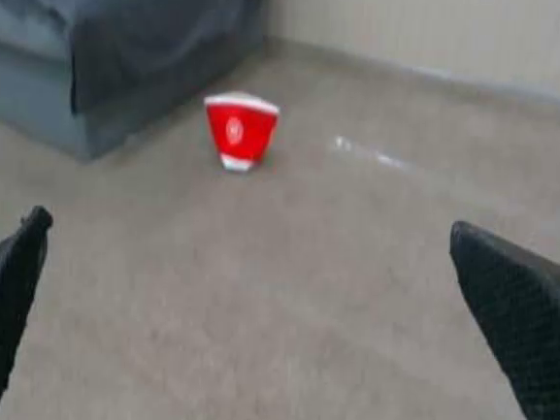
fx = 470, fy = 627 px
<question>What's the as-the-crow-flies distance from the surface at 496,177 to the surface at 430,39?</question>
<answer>442 mm</answer>
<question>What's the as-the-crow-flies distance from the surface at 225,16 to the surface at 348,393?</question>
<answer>825 mm</answer>
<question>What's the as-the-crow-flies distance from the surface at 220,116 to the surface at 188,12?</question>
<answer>241 mm</answer>
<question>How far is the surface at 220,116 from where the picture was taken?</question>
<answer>964 mm</answer>
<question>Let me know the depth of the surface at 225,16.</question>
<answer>1199 mm</answer>
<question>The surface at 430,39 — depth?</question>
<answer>1332 mm</answer>
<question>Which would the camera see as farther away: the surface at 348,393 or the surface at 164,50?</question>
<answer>the surface at 164,50</answer>
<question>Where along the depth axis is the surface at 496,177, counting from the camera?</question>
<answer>999 mm</answer>
